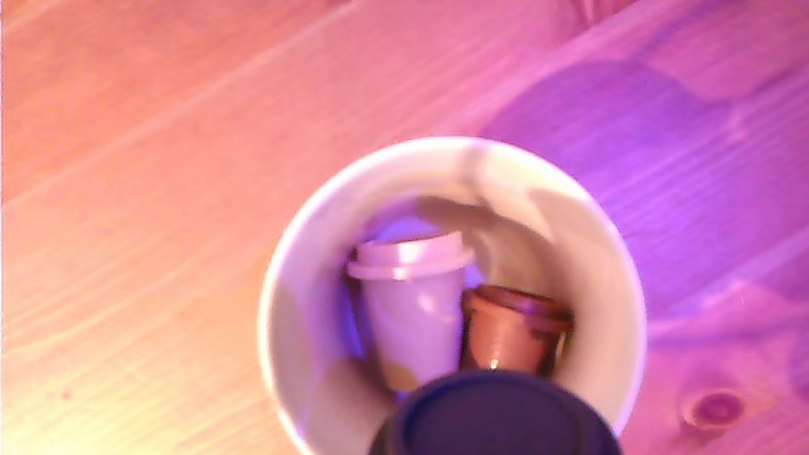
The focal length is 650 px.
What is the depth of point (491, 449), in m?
0.082
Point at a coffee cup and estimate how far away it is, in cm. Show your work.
Position in the image: (452, 315)
Opposite edges: (358, 319), (459, 309)
Span in the image = sqrt((459 - 358)**2 + (319 - 309)**2) = 101 px
True span ~ 3.1 cm
Distance from the camera = focal length * true span / span in the image = 650 * 3.1 / 101 = 20.0 cm
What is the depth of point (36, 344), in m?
0.206
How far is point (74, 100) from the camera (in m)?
0.203
